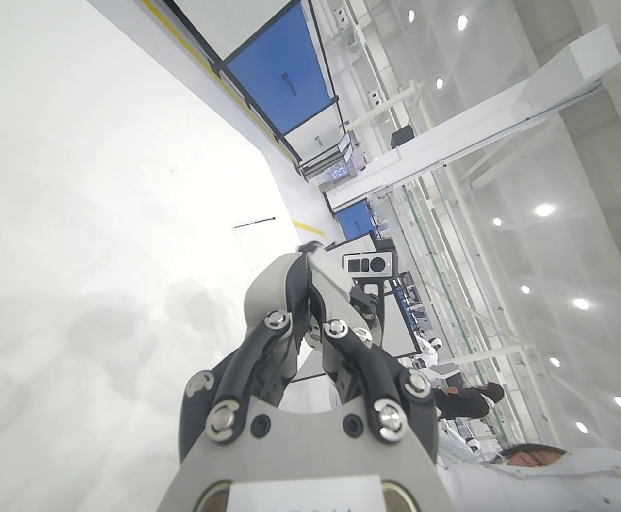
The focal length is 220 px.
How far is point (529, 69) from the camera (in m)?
2.041
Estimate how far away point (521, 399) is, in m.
3.791
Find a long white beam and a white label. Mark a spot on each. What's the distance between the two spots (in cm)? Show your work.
Long white beam: pixel (531, 96), depth ~ 199.2 cm
White label: pixel (339, 493), depth ~ 4.8 cm
Offset in the image plane ~ 275.3 cm
Depth offset = 199.2 - 4.8 = 194.4 cm
Total distance = sqrt(offset in the image plane**2 + depth offset**2) = sqrt(275.3**2 + 194.4**2) = 337.0 cm
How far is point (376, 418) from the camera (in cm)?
6.0
